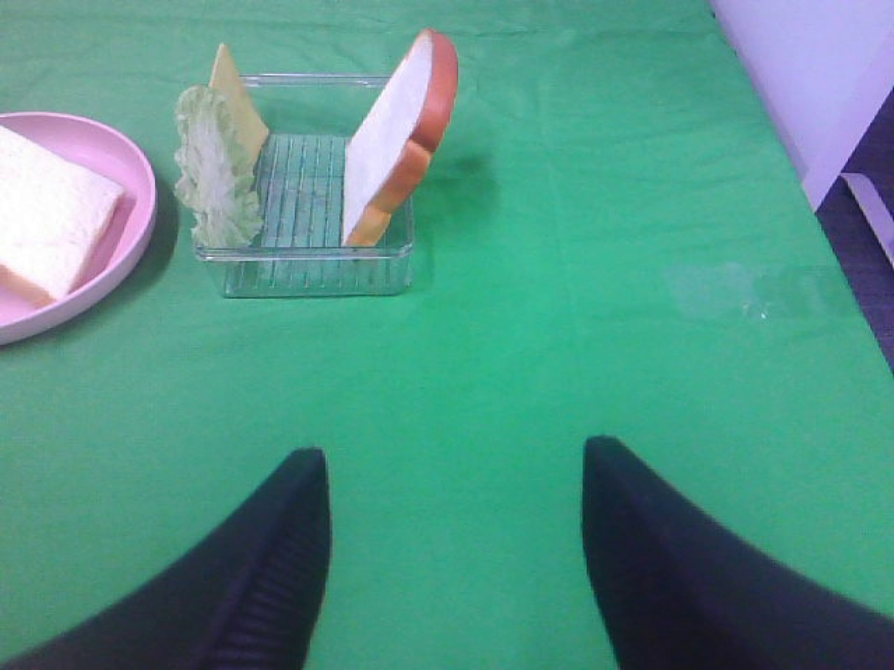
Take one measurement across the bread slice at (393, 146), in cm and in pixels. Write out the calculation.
Physical size ≈ 13.9 cm
Endpoints: (342, 226), (455, 51)
Size in pixels = √((455 - 342)² + (226 - 51)²) = 208 px
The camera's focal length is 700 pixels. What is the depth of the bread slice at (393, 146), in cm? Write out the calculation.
Distance from the camera = focal length · physical size / size in pixels = 700 · 13.9 / 208 = 46.8 cm
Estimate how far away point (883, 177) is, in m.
1.702
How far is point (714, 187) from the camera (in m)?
0.553
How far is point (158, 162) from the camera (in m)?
0.536
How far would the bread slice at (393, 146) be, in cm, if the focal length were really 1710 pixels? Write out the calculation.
Distance from the camera = focal length · physical size / size in pixels = 1710 · 13.9 / 208 = 114.3 cm
